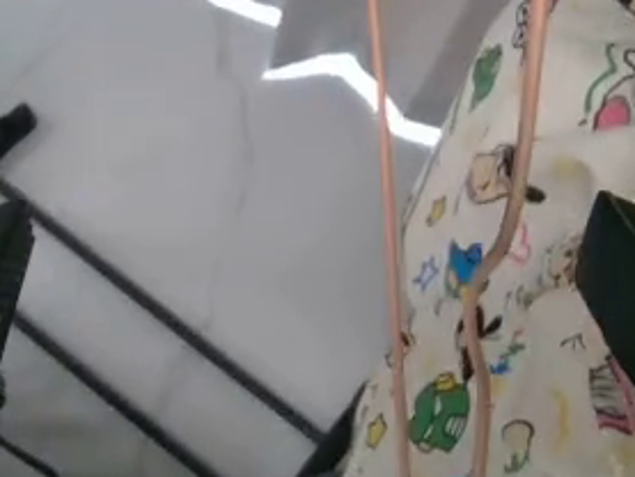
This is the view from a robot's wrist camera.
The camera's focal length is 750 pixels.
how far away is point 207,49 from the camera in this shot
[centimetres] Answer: ~129.7 cm
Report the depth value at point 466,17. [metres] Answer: ~1.005 m
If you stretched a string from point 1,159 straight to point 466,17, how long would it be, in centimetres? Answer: ~74.3 cm
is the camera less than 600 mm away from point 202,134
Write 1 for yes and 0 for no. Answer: 0
